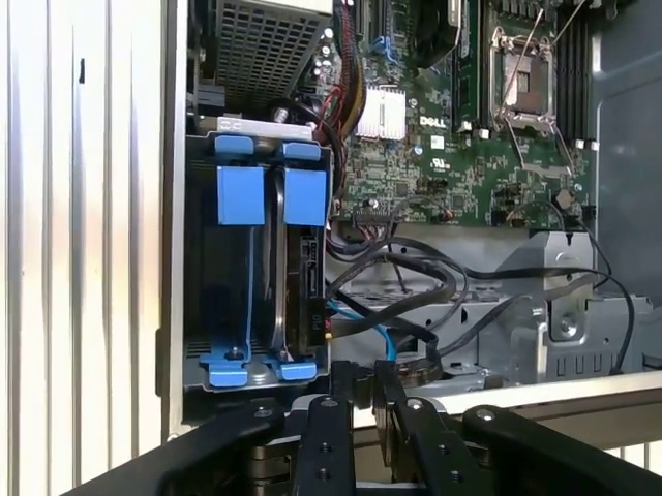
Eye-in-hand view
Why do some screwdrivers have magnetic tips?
A magnetic tip holds steel screws in place so they are less likely to drop while being driven or removed.
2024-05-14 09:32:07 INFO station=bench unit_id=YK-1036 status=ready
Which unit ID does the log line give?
The ID is YK-1036
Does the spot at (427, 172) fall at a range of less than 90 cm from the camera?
yes
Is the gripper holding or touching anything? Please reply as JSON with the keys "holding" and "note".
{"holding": null, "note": "No object is clearly held between the gripper fingers; any contact is hard to tell from this view."}
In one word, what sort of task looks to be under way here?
Disassembly or assembly can't be told apart, so: servicing
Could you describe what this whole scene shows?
An open Dell computer case is seen from above, with a green circuit board at the upper right and a drive bay with blue plastic parts on the left. Black cables run across the metal floor of the case, and a light, ridged surface lies along the left side. Dark gripper fingers reach in from the bottom edge.
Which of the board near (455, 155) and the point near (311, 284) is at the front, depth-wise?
Closer: the point near (311, 284)
